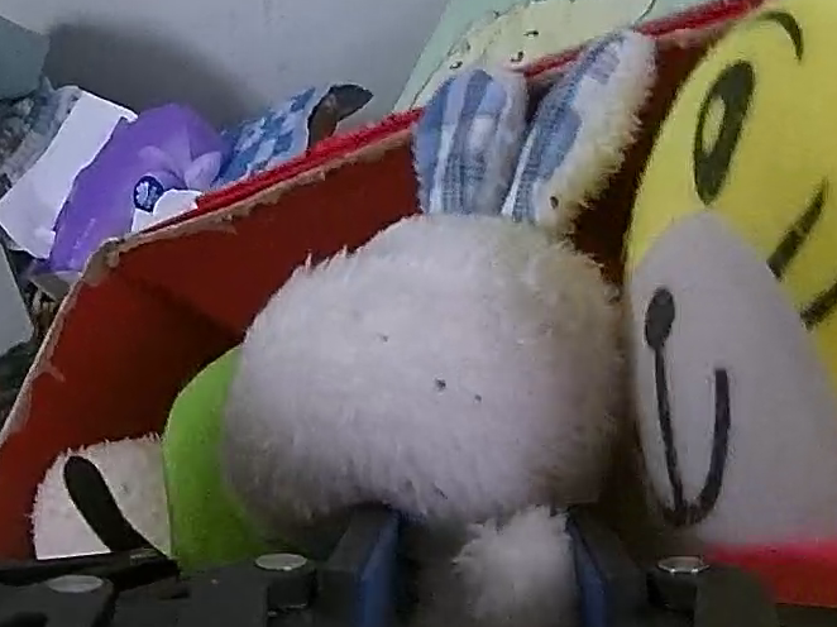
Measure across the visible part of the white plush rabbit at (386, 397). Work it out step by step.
Actual size: about 6.4 cm
Endpoints: (231, 388), (624, 411)
Size in pixels = sqrt((624 - 231)^2 + (411 - 388)^2) = 394 px
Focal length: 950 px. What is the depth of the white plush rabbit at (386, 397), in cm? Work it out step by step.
Depth = focal length * actual size / size in pixels = 950 * 6.4 / 394 = 15.4 cm
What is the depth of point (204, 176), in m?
0.650
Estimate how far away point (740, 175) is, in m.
0.127
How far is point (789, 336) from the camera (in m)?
0.119
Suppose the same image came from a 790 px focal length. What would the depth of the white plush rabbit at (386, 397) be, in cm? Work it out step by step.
Depth = focal length * actual size / size in pixels = 790 * 6.4 / 394 = 12.8 cm
